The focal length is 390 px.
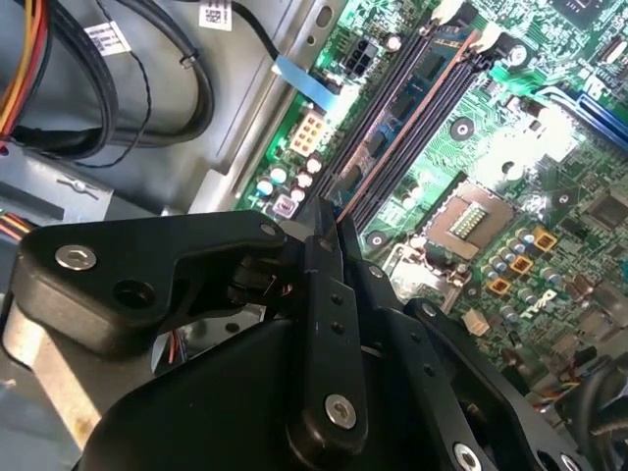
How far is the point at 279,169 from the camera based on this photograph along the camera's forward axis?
196 millimetres

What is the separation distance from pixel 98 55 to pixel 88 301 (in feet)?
0.469

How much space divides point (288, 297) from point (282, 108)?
0.122 meters

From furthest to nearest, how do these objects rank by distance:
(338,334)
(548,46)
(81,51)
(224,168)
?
(224,168)
(548,46)
(81,51)
(338,334)

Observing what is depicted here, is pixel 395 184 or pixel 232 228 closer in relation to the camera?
pixel 232 228

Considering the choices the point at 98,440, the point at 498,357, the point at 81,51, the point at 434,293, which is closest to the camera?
the point at 98,440

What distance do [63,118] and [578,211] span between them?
28.8 cm

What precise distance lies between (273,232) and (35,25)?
118 mm

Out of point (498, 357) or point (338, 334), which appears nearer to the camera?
point (338, 334)

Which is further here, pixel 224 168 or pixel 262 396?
pixel 224 168

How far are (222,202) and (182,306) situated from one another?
136 mm

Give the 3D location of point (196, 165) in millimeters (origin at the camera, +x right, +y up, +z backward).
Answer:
(-66, 39, -218)

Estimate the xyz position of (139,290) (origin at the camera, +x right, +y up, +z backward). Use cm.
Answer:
(-3.2, -1.0, -7.1)

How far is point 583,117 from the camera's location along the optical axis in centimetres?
18.2

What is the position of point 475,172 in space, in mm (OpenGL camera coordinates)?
(87, 34, -207)

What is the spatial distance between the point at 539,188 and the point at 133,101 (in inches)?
8.76

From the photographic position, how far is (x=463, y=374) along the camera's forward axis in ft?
0.319

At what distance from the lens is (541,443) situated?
8.0 centimetres

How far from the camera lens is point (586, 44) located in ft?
0.579

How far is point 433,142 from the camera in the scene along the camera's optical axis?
0.651ft

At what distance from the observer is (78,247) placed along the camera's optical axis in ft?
0.233

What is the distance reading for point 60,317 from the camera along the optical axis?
0.209 ft

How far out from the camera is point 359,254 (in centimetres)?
13.2
